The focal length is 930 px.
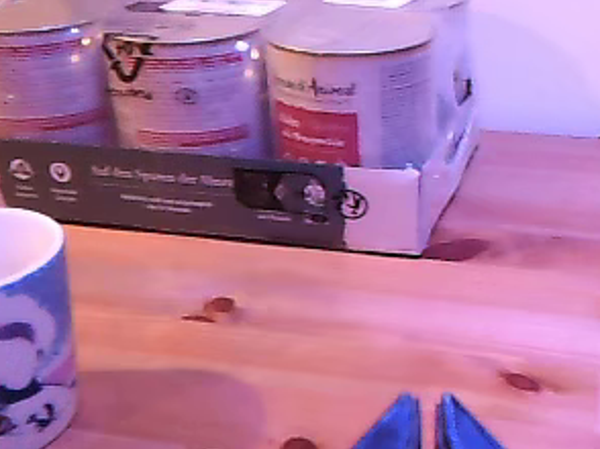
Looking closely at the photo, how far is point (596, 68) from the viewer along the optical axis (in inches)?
28.34

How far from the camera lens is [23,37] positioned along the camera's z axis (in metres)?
0.577

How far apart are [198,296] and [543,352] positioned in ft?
0.630

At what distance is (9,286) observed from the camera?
0.369 metres

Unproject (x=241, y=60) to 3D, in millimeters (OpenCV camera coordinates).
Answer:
(-34, -97, 552)

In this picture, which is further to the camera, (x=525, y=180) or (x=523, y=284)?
(x=525, y=180)

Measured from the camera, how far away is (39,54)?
582mm

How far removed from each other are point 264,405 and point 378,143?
176mm

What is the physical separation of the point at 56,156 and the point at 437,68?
0.243 metres

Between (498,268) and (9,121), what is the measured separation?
12.47 inches

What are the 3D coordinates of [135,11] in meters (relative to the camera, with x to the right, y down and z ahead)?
(-0.105, -0.139, 0.620)

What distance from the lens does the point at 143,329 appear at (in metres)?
0.495

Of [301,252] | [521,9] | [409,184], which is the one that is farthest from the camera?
[521,9]

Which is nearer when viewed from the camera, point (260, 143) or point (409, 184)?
point (409, 184)

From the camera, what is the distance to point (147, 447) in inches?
16.01

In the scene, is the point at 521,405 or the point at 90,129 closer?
the point at 521,405

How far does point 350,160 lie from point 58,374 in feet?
0.690

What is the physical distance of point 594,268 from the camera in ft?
1.724

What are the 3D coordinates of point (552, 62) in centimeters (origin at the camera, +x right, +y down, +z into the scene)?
(20.3, -13.2, 73.2)

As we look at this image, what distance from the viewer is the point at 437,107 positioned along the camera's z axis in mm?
560

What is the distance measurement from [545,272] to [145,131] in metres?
0.254

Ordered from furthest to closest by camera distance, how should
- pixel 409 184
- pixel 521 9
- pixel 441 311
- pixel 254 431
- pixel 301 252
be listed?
pixel 521 9, pixel 301 252, pixel 409 184, pixel 441 311, pixel 254 431

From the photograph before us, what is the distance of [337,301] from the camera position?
509 mm
